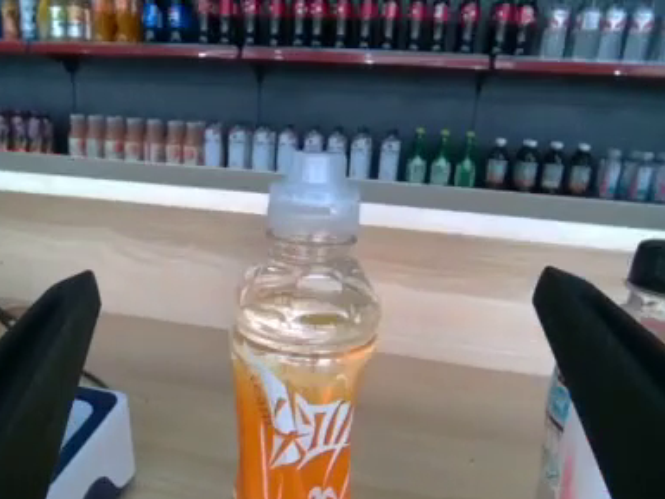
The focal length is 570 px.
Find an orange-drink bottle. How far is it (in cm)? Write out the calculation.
Pixel: (310, 309)
Opposite edges: (234, 364), (357, 379)
Size in the image = √((357 - 234)² + (379 - 364)²) = 124 px
Physical size ≈ 5.2 cm
Distance from the camera = focal length · physical size / size in the image = 570 · 5.2 / 124 = 23.9 cm
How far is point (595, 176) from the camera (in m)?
1.831
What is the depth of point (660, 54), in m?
1.651
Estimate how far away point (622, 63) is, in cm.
165.8
